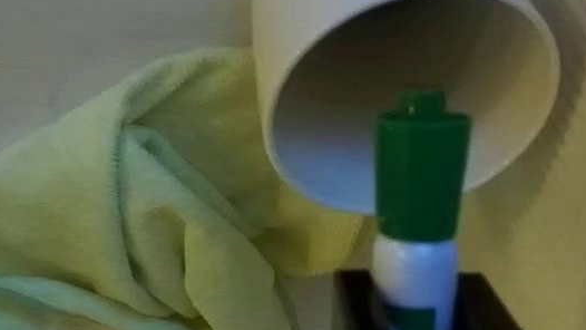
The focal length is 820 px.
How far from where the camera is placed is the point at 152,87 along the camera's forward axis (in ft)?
1.068

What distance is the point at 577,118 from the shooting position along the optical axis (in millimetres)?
231

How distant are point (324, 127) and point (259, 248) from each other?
0.462ft

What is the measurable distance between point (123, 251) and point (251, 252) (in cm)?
5.7

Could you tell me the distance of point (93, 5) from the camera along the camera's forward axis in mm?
308

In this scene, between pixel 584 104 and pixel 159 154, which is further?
pixel 159 154

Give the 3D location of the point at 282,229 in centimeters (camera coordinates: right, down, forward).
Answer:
(-0.5, 3.0, 37.9)

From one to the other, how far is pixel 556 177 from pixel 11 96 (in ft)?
0.701

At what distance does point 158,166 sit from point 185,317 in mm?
113

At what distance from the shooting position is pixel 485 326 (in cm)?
14.5

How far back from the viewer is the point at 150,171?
323 mm

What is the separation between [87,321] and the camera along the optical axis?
412 mm

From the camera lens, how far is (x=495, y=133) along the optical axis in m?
0.248

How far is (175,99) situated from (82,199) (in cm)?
5.5

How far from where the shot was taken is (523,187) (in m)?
0.269

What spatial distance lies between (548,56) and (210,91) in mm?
153

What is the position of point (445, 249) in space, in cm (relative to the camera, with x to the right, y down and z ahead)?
(2.9, 1.6, 15.4)

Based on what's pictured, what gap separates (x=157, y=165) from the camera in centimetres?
32.4

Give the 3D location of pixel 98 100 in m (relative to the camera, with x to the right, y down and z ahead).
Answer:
(-0.078, -0.025, 0.325)
